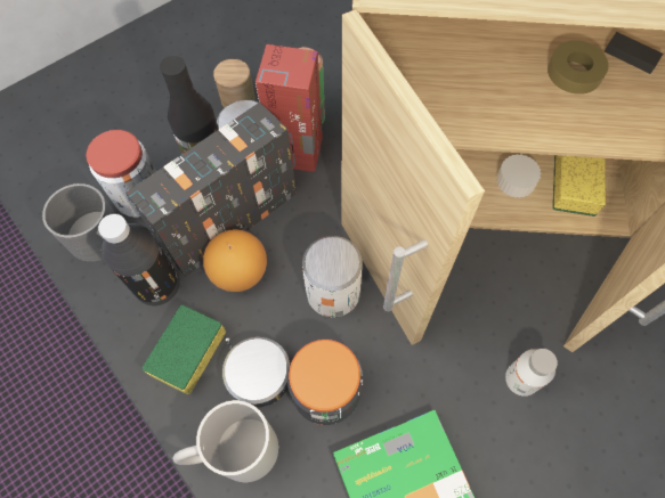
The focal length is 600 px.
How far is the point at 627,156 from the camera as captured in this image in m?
0.687

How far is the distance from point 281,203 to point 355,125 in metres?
0.299

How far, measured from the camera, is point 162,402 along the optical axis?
2.561ft

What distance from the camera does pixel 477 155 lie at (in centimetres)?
92.4

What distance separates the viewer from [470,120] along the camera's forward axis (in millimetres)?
710

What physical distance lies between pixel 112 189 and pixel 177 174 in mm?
140

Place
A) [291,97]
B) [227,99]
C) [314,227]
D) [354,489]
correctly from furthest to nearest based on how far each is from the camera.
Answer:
[227,99]
[314,227]
[291,97]
[354,489]

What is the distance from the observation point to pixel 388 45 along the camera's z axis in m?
0.760

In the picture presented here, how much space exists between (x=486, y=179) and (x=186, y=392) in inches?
20.68

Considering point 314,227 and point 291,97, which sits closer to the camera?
point 291,97

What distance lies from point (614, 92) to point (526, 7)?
27.2 centimetres

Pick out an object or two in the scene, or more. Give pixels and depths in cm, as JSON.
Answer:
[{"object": "sponge", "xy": [580, 185], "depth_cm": 85.6}, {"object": "cap", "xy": [518, 176], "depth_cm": 87.6}, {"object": "mug", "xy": [76, 218], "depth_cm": 88.5}]

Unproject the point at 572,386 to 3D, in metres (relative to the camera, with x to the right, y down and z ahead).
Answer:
(0.313, 0.181, 0.780)

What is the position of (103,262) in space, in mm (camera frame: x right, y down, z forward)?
(-324, 19, 864)

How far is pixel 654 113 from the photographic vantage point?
2.335ft

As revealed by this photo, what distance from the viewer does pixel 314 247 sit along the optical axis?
0.748 metres

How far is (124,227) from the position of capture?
0.684m

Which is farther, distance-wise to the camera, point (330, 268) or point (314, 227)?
point (314, 227)
